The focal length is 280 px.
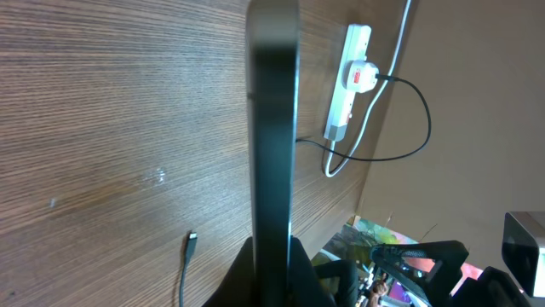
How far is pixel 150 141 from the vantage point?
0.237 m

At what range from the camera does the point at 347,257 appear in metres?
2.458

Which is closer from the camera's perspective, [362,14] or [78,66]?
[78,66]

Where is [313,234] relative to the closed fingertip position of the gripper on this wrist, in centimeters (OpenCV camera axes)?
(10.2, 16.5, 59.3)

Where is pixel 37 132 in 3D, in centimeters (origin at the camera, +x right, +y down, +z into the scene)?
(-14.9, -1.4, 17.2)

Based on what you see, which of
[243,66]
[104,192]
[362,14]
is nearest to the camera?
[104,192]

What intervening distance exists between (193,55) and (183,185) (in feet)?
0.423

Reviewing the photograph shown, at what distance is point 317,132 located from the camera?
49.9 centimetres

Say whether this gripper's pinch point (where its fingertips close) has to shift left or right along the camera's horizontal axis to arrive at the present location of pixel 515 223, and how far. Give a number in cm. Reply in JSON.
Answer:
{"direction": "right", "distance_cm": 16.3}

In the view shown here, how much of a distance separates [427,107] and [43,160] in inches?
33.45

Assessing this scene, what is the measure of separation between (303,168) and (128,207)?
1.055 ft

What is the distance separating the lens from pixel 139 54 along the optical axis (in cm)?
20.6

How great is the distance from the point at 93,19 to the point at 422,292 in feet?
1.122

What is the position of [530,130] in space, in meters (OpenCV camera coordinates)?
(0.621, -0.057, 0.660)

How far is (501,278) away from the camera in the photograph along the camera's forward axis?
21.5cm

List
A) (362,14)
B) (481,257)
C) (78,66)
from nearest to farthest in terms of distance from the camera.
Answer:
1. (78,66)
2. (362,14)
3. (481,257)

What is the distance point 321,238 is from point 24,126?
70.3cm

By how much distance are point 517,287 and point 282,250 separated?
0.791 ft

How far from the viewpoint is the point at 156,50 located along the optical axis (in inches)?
8.46

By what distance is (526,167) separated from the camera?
678 millimetres

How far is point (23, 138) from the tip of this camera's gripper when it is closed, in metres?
0.174

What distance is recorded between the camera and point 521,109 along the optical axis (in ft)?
2.162

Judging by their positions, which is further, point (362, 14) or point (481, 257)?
point (481, 257)

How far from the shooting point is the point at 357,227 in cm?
251.9

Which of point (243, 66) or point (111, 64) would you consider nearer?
point (111, 64)

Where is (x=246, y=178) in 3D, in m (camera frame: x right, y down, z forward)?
(-0.036, 0.033, 0.373)

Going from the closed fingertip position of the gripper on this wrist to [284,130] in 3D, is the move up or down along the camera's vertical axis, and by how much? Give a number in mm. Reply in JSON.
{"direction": "up", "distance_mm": 38}
